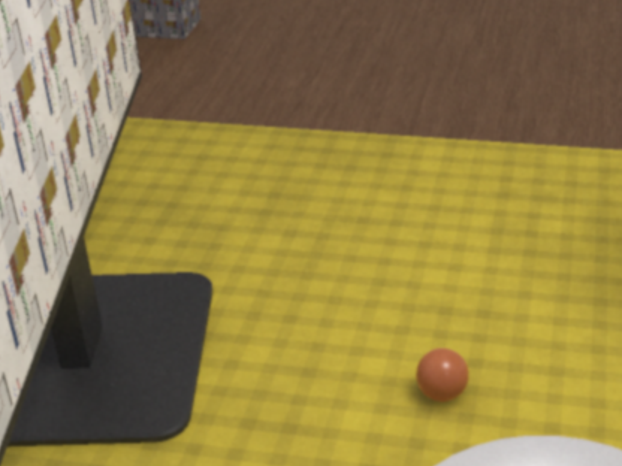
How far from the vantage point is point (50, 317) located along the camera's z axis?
2.602ft

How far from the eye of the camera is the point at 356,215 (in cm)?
112.9

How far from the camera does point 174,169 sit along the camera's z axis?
122.8cm

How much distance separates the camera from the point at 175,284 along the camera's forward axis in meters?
1.03

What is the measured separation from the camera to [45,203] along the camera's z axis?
78.9 cm

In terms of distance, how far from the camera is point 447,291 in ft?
3.32

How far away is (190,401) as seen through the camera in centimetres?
89.5

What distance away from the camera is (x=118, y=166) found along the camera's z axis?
1.24m
